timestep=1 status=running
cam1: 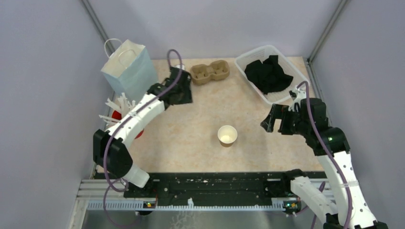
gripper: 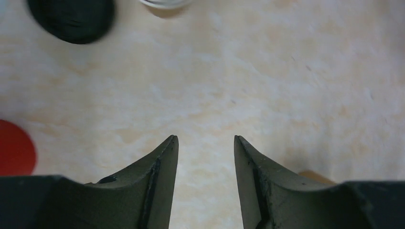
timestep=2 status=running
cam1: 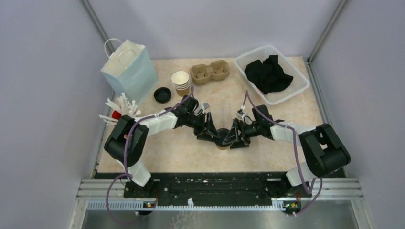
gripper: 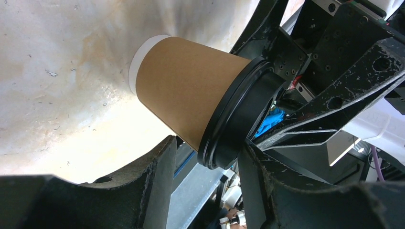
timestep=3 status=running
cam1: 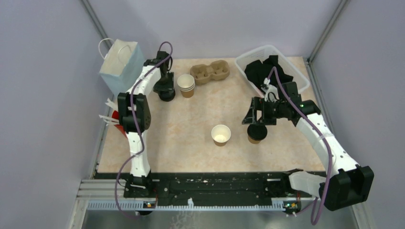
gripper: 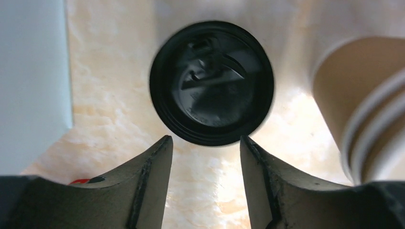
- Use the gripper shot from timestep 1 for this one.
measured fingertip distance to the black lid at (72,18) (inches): 9.5
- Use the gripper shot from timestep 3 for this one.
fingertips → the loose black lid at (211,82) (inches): 1.7
